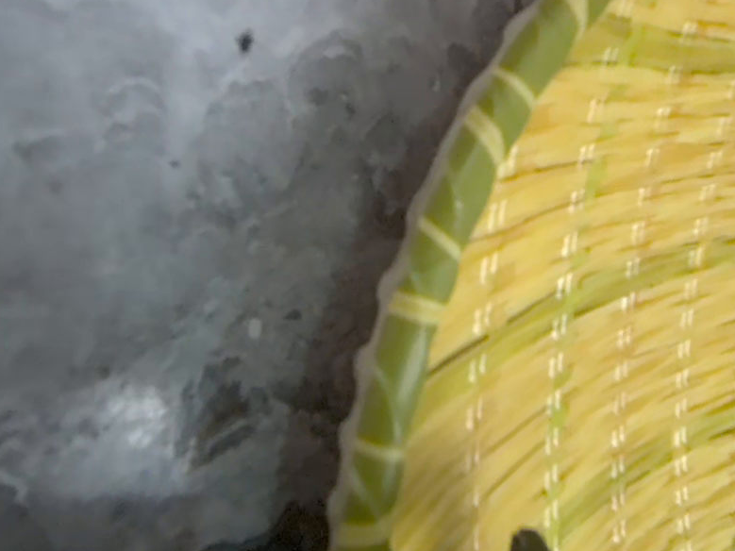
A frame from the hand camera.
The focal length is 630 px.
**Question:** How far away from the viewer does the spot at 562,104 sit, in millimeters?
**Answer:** 92 millimeters

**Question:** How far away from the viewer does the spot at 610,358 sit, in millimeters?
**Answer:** 136 millimeters

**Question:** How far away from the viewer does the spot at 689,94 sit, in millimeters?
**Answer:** 123 millimeters

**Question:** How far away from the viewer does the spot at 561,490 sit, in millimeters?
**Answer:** 132 millimeters

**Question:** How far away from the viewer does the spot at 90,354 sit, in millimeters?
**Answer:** 75 millimeters

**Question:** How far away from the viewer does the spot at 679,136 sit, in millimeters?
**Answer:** 127 millimeters

